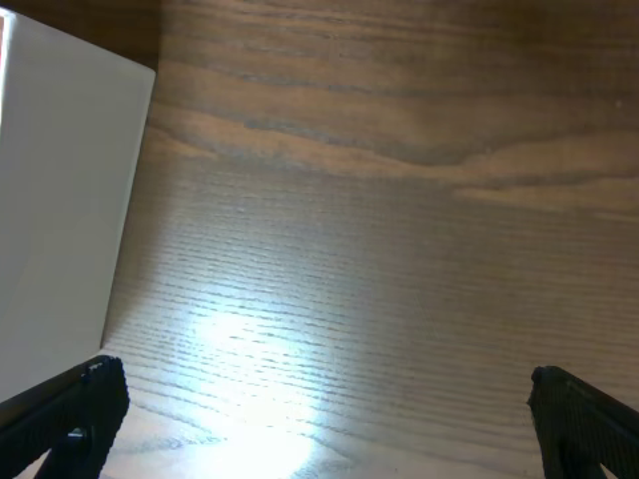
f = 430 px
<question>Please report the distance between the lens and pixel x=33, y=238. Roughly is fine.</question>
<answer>199 mm.</answer>
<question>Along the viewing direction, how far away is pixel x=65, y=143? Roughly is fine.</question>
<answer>Approximately 198 mm.</answer>
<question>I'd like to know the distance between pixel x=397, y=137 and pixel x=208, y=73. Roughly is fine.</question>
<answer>Roughly 116 mm.</answer>
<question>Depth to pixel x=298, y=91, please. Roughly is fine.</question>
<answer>That's 247 mm.</answer>
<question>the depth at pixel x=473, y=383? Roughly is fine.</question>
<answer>262 mm, roughly.</answer>
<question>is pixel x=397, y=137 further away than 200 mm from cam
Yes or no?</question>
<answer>yes</answer>
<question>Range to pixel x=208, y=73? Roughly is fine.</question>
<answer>Somewhere near 251 mm.</answer>
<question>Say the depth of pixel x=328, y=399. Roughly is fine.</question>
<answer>Depth: 275 mm.</answer>
